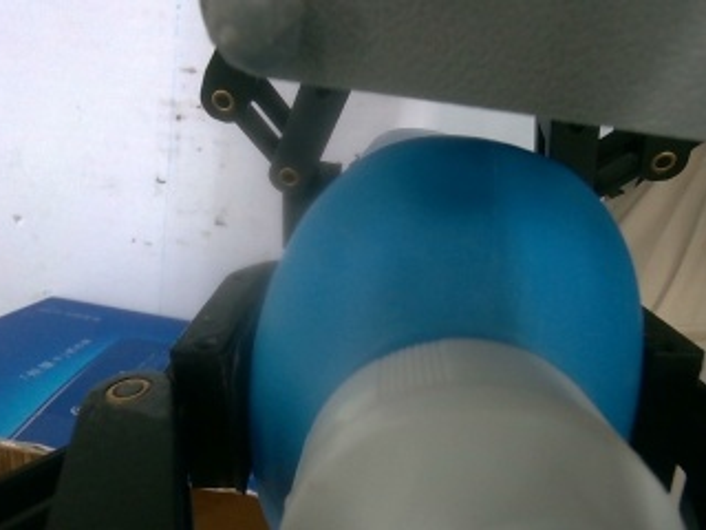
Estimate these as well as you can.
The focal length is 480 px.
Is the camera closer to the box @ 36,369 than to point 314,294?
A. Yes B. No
B

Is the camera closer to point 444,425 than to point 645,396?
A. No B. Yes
B

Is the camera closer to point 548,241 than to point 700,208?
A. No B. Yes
B

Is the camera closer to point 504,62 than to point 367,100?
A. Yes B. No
A

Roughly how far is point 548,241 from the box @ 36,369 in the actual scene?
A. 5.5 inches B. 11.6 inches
B

